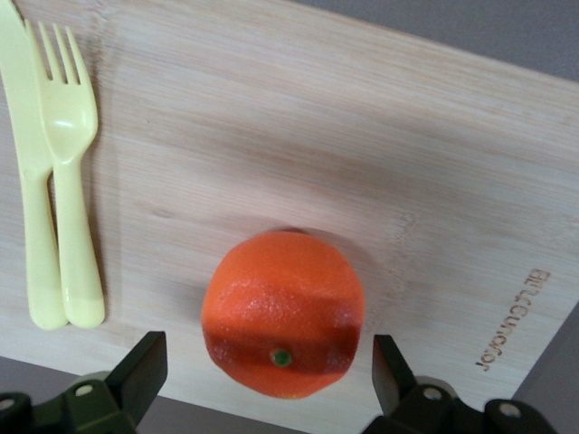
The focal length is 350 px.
Query: How do the surface at [277, 313] and the surface at [459, 344] compare, which is closer to the camera?
(A) the surface at [459, 344] (B) the surface at [277, 313]
Result: (B)
